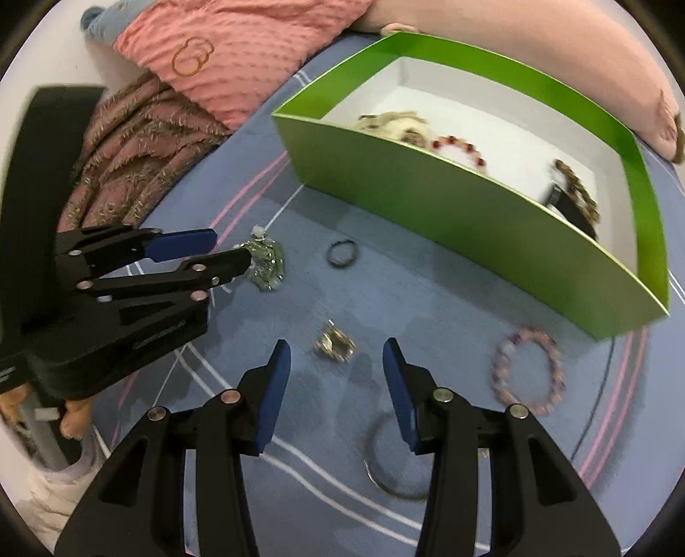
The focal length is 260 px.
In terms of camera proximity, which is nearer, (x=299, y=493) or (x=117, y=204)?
(x=299, y=493)

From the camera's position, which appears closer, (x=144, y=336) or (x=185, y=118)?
(x=144, y=336)

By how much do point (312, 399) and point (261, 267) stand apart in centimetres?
9.4

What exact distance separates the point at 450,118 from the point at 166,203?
309mm

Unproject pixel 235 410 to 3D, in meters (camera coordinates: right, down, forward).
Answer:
(-0.031, 0.040, 0.069)

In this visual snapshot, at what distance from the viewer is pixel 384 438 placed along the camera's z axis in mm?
128

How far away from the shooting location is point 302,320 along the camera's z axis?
0.162 m

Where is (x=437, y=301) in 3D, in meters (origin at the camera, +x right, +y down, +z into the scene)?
(0.060, 0.014, 0.152)

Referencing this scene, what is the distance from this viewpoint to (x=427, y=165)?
111 mm

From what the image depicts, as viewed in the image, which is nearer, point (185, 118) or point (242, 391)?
point (242, 391)

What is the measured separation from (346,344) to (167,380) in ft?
0.467

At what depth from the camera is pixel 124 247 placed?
119mm

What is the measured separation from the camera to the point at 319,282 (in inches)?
6.69

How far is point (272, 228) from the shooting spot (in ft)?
0.633

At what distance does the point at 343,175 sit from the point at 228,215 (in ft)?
0.354

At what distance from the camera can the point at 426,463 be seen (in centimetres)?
11.7

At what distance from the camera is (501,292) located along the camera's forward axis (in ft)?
0.479
